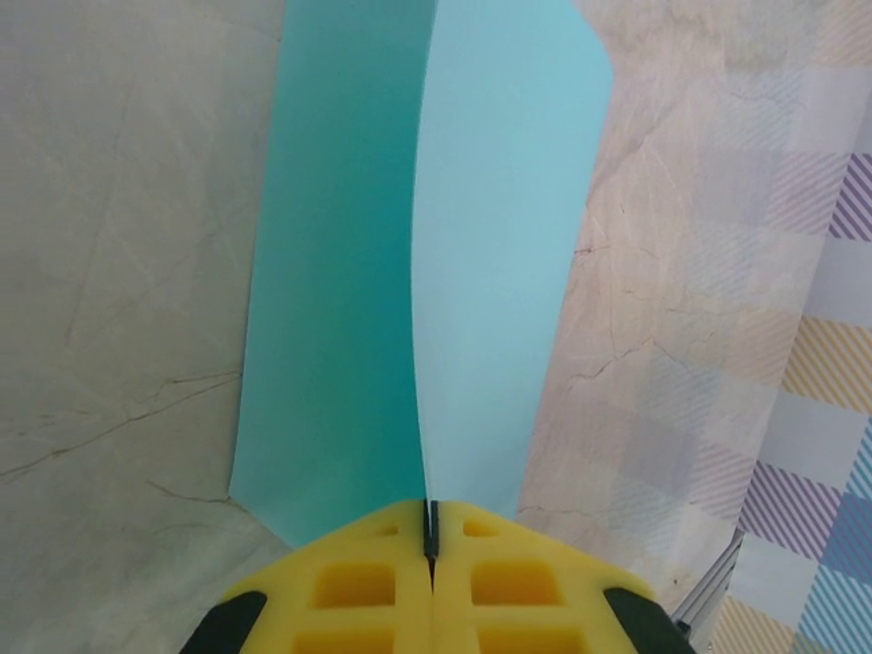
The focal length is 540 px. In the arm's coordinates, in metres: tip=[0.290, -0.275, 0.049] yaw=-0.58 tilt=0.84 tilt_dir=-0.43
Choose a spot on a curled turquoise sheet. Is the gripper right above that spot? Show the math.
Curled turquoise sheet: pixel (492, 108)
Spot straight below the gripper: (363, 489)
Gap right in the image ≈ 0.049 m
Gap up in the image ≈ 0.071 m
Image right, in the arm's axes = (cos(yaw), sin(yaw)) = (cos(-0.58), sin(-0.58)) = (0.836, -0.548)
Image up, in the arm's axes = (-sin(yaw), cos(yaw)) = (0.548, 0.836)
Move = gap right · image right + gap up · image up = 0.049 · (0.836, -0.548) + 0.071 · (0.548, 0.836) = (0.080, 0.033) m
Goal = tip + move = (0.290, -0.275) + (0.080, 0.033) = (0.370, -0.242) m
Distance to move = √(0.080² + 0.033²) = 0.087 m
Lined up (within 0.02 m)? 0.087 ≥ 0.02, so no
